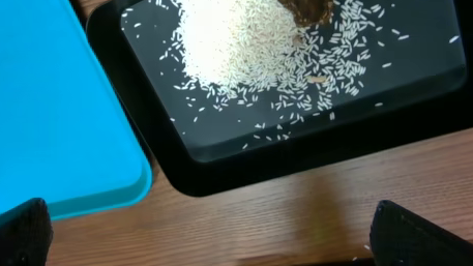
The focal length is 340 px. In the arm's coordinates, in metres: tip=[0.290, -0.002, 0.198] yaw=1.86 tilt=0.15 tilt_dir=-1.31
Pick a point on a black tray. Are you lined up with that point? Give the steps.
Black tray: at (445, 94)
Going straight down, the gripper lands at: (248, 37)
Gap right in the picture ≈ 0.160 m
Gap up in the picture ≈ -0.039 m
Picture right, in the arm's axes = (cos(yaw), sin(yaw)) = (cos(1.86), sin(1.86)) = (-0.285, 0.958)
Picture up, in the arm's axes = (-sin(yaw), cos(yaw)) = (-0.958, -0.285)
Move = gap right * picture right + gap up * picture up = 0.160 * (-0.285, 0.958) + (-0.039) * (-0.958, -0.285) = (-0.008, 0.164) m
New position = tip + move = (0.290, -0.002) + (-0.008, 0.164) = (0.282, 0.162) m
Length of the move = sqrt((-0.008)^2 + 0.164^2) = 0.164 m
Lined up (within 0.02 m)? 0.164 >= 0.02, so no
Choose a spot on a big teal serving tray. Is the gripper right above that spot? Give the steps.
Big teal serving tray: at (10, 95)
Going straight down, the gripper lands at: (248, 37)
Gap right in the picture ≈ -0.242 m
Gap up in the picture ≈ -0.072 m
Picture right, in the arm's axes = (cos(yaw), sin(yaw)) = (cos(1.86), sin(1.86)) = (-0.285, 0.958)
Picture up, in the arm's axes = (-sin(yaw), cos(yaw)) = (-0.958, -0.285)
Move = gap right * picture right + gap up * picture up = -0.242 * (-0.285, 0.958) + (-0.072) * (-0.958, -0.285) = (0.138, -0.211) m
New position = tip + move = (0.290, -0.002) + (0.138, -0.211) = (0.428, -0.213) m
Length of the move = sqrt(0.138^2 + (-0.211)^2) = 0.252 m
Lined up (within 0.02 m)? 0.252 >= 0.02, so no
